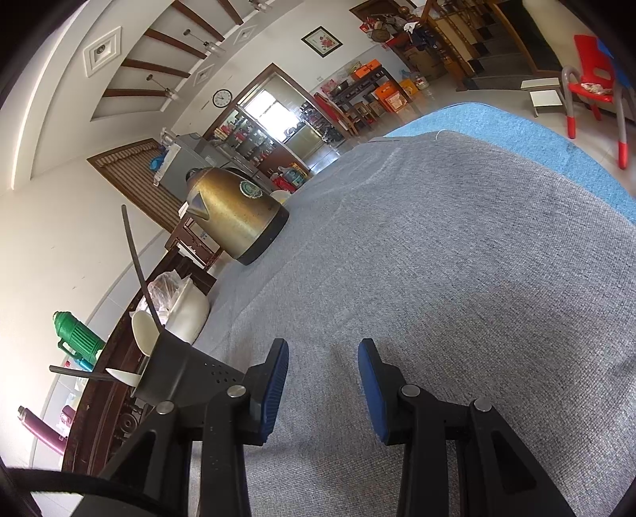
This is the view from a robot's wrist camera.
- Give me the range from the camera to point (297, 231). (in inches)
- 15 in
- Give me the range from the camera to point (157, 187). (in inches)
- 92 in
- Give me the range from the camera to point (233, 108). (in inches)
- 129 in
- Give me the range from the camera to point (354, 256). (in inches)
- 9 in
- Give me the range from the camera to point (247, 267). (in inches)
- 19 in
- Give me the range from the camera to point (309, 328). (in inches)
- 8 in
